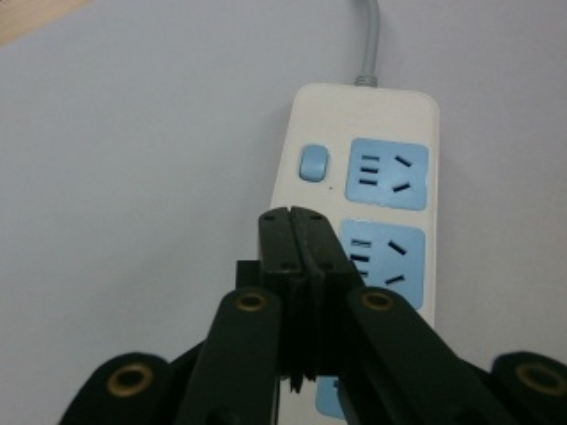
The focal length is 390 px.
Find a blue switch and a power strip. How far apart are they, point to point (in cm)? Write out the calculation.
Blue switch: at (314, 156), depth ≈ 18.1 cm
Power strip: at (358, 163), depth ≈ 17.8 cm
Difference in the image plane ≈ 2.0 cm
Depth difference = 18.1 - 17.8 = 0.3 cm
Total distance = √(difference in the image plane² + depth difference²) = √(2.0² + 0.3²) = 2.0 cm
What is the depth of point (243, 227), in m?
0.203
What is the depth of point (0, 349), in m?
0.187
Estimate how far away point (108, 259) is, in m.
0.203
